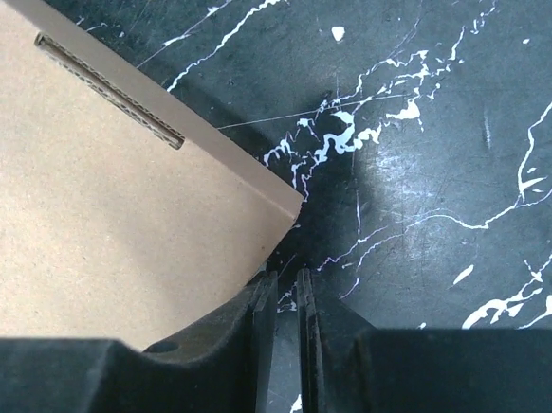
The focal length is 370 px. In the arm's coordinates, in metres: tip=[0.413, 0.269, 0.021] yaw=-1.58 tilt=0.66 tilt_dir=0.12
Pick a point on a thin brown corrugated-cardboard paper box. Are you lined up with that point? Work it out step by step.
Thin brown corrugated-cardboard paper box: at (131, 234)
Where the gripper would land if lowered straight down: (285, 269)
Gap right in the picture ≈ -0.046 m
Gap up in the picture ≈ 0.022 m
Picture right, in the arm's axes = (cos(yaw), sin(yaw)) = (cos(-1.58), sin(-1.58)) = (-0.009, -1.000)
Picture up, in the arm's axes = (-sin(yaw), cos(yaw)) = (1.000, -0.009)
Move = gap right × picture right + gap up × picture up = -0.046 × (-0.009, -1.000) + 0.022 × (1.000, -0.009) = (0.022, 0.046) m
Goal = tip + move = (0.413, 0.269) + (0.022, 0.046) = (0.435, 0.315) m
Length of the move = √(0.022² + 0.046²) = 0.051 m
Lined up (within 0.02 m)? 0.051 ≥ 0.02, so no
